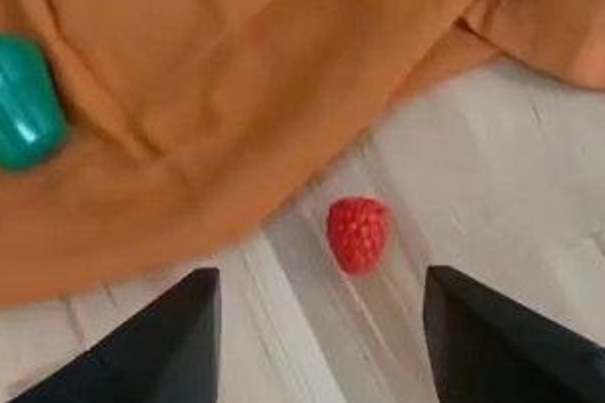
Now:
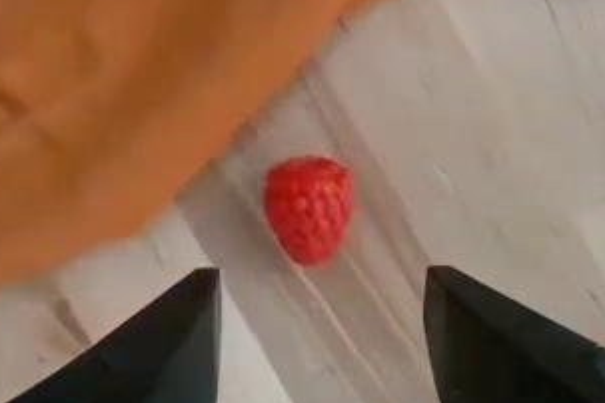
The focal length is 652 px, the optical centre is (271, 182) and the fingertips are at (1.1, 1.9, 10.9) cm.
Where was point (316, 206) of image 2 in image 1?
[362, 229]
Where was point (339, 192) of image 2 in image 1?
[379, 221]
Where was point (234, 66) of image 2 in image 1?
[314, 132]
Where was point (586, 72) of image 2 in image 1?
[558, 154]
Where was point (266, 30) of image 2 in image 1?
[338, 109]
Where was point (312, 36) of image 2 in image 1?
[370, 112]
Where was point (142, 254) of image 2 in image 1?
[235, 260]
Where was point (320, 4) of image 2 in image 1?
[377, 90]
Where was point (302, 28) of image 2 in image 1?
[364, 106]
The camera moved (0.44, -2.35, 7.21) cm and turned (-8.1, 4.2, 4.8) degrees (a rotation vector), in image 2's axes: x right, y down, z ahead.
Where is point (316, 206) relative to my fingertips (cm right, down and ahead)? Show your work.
Same point in image 1: (362, 229)
Lens distortion: small
With the camera's turn undone = (362, 229) rotated by (8.1, -4.2, -4.8) degrees = (313, 131)
Disparity in y = 131 - 206 = -75 px
Pixels from centre = 131 - 182 = -51 px
Depth = (focal length × move down - pixels from centre × move ahead) / disparity = (652 × (-2.35) - (-51) × 7.21) / (-75) = (-1532.2 - (-367.71)) / (-75) = -1164.49 / (-75) = 15.5 cm
Right of the camera = (x - centre x) × depth / focal length = (316 - 271) × 15.5 / 652 = 1.1 cm
Down from the camera = (y - centre y) × depth / focal length = (206 - 182) × 15.5 / 652 = 0.6 cm
Offset = (right, down, depth) - fingertips = (1.1, 0.6, 15.5) - (1.1, 1.9, 10.9) = (0.0, -1.3, 4.6) cm
Would closing now pinch that exact spot? no
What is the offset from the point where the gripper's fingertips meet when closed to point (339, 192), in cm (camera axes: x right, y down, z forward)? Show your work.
Same point in image 1: (379, 221)
Lens distortion: small
With the camera's turn undone = (379, 221) rotated by (8.1, -4.2, -4.8) degrees = (330, 122)
Disparity in y = 122 - 192 = -70 px
Pixels from centre = 122 - 182 = -60 px
Depth = (focal length × move down - pixels from centre × move ahead) / disparity = (652 × (-2.35) - (-60) × 7.21) / (-70) = (-1532.2 - (-432.6)) / (-70) = -1099.6 / (-70) = 15.7 cm
Right of the camera = (x - centre x) × depth / focal length = (339 - 271) × 15.7 / 652 = 1.6 cm
Down from the camera = (y - centre y) × depth / focal length = (192 - 182) × 15.7 / 652 = 0.2 cm
Offset = (right, down, depth) - fingertips = (1.6, 0.2, 15.7) - (1.1, 1.9, 10.9) = (0.5, -1.7, 4.8) cm
Would closing now pinch that exact spot? no
